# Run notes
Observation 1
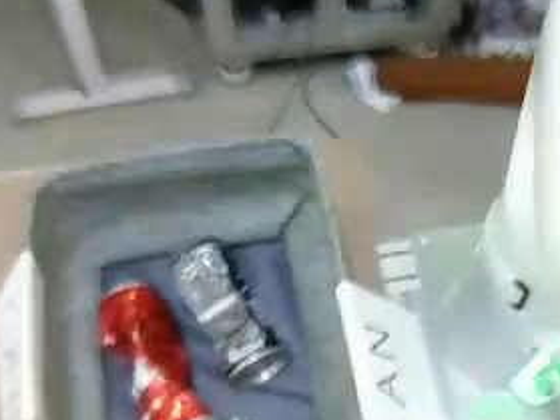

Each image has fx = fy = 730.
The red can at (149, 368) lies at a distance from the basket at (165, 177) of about 0.148 m.
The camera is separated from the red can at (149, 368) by 0.524 m.
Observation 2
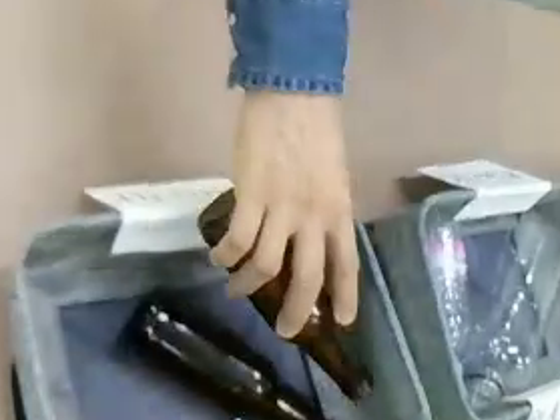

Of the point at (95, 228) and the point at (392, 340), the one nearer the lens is the point at (95, 228).
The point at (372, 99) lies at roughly 0.806 m from the camera.
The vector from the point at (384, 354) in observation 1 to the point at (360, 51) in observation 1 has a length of 1.478 m.
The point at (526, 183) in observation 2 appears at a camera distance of 0.744 m.
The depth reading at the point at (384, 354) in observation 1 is 0.474 m.
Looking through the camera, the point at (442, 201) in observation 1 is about 1.625 m away.
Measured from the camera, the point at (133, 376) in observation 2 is 0.540 m away.
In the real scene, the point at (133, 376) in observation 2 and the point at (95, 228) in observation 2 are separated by 0.122 m, point to point.
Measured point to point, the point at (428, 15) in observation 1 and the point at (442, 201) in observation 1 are 0.484 m apart.
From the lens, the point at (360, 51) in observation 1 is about 1.856 m away.
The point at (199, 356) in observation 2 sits 0.541 m from the camera.
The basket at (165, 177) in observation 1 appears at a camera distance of 0.572 m.
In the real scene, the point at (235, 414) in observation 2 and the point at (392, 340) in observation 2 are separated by 0.140 m, point to point.
